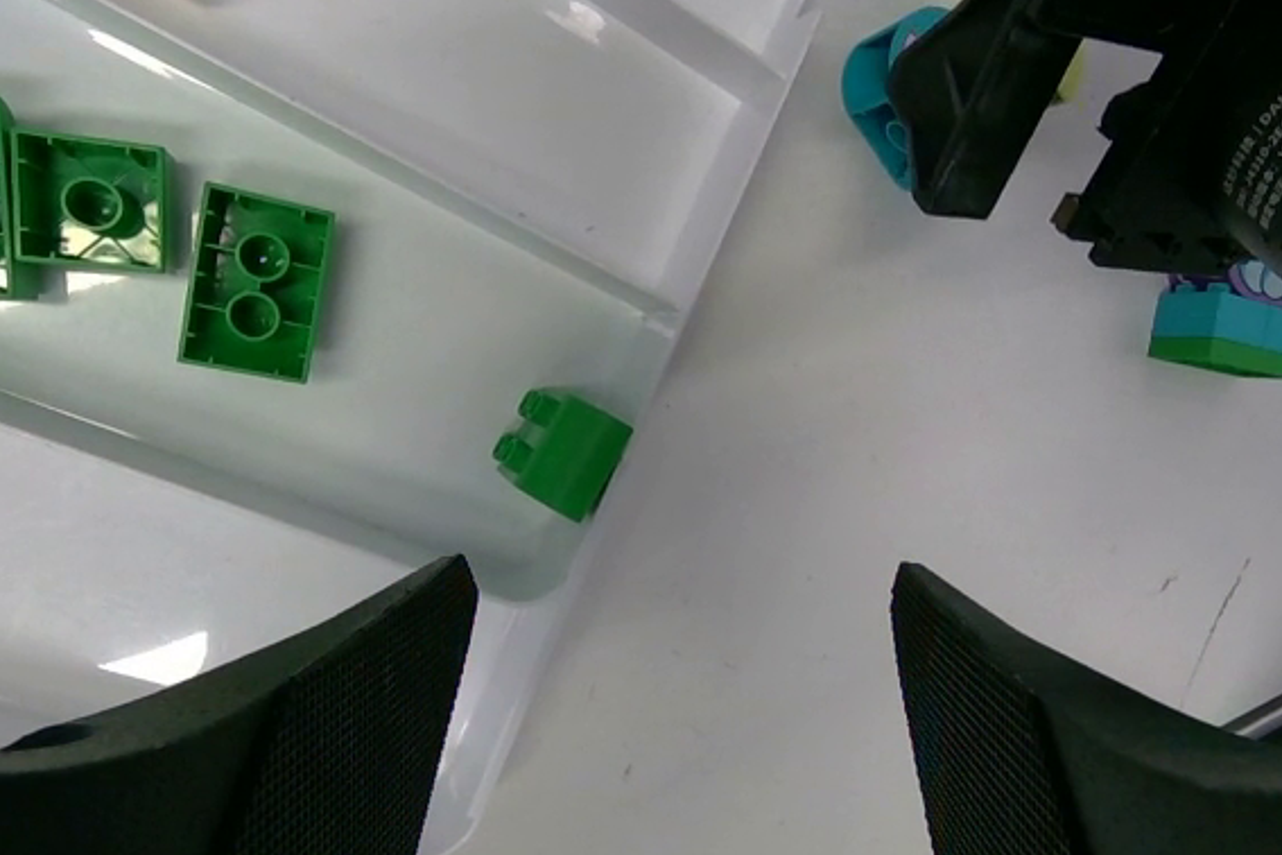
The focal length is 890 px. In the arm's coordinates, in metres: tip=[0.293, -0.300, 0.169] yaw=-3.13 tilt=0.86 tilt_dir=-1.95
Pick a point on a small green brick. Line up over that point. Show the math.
Small green brick: at (564, 451)
Going straight down, the gripper lands at: (536, 489)
Gap right in the image ~ 0.008 m
Gap up in the image ~ 0.011 m
Image right, in the arm's axes = (cos(yaw), sin(yaw)) = (cos(-3.13), sin(-3.13)) = (-1.000, -0.012)
Image up, in the arm's axes = (-sin(yaw), cos(yaw)) = (0.012, -1.000)
Move = gap right * image right + gap up * image up = 0.008 * (-1.000, -0.012) + 0.011 * (0.012, -1.000) = (-0.008, -0.011) m
Goal = tip + move = (0.293, -0.300) + (-0.008, -0.011) = (0.285, -0.311) m
Distance to move = sqrt((-0.008)**2 + (-0.011)**2) = 0.014 m
Lined up before moving (within 0.02 m)? 0.014 < 0.02, so yes
